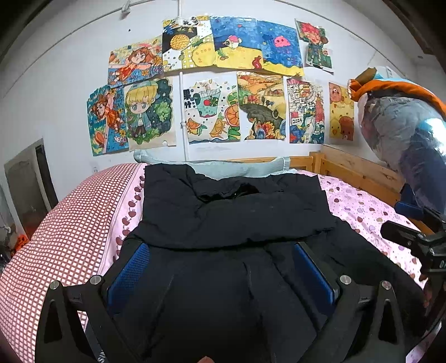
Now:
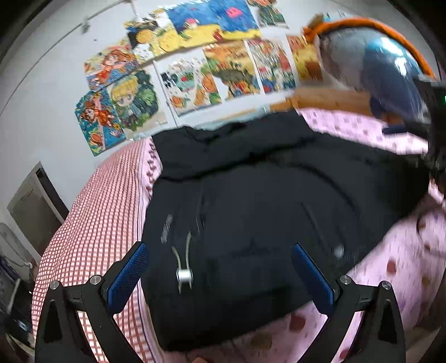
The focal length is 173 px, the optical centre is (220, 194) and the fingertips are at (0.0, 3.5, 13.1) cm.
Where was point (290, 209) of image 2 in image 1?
out of view
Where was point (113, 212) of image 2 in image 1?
[72, 259]
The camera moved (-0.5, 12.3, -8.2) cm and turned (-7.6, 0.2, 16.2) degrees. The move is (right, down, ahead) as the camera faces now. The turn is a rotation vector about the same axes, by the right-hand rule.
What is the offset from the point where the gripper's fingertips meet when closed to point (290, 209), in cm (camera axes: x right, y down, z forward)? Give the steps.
Match in image 1: out of view, so can't triangulate
Depth ~ 17.3 cm
Right of the camera ~ 7.4 cm
Down from the camera ~ 1.6 cm
Offset = (right, down, depth) - fingertips = (7.4, 1.6, 17.3) - (0.0, 3.5, 13.1) = (7.4, -1.9, 4.2) cm
Between the fingers? no
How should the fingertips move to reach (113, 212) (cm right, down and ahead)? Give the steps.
Match in image 1: (72, 259)
Lens distortion: too large to triangulate
Depth ~ 29.0 cm
Right of the camera ~ -21.0 cm
Down from the camera ~ 3.5 cm
Offset = (right, down, depth) - fingertips = (-21.0, 3.5, 29.0) - (0.0, 3.5, 13.1) = (-21.0, 0.0, 15.9) cm
Between the fingers? no
